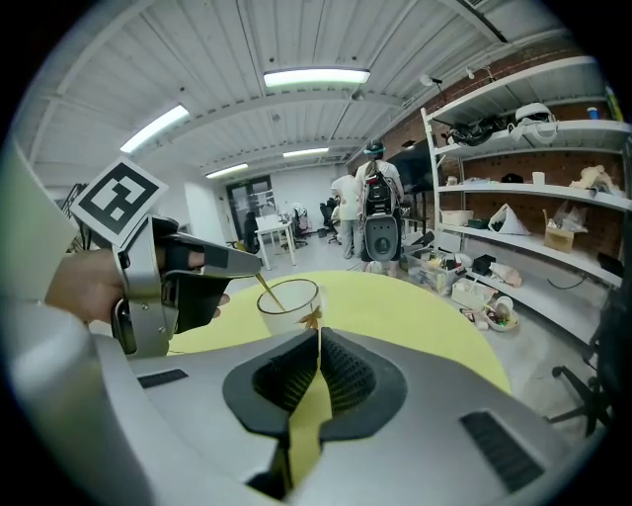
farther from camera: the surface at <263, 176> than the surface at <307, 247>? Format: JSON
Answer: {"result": true}
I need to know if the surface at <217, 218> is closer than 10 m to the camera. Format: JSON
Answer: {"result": true}
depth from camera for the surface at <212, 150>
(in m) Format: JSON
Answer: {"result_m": 3.11}
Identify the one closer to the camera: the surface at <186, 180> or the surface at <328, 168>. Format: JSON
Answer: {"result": "surface at <186, 180>"}
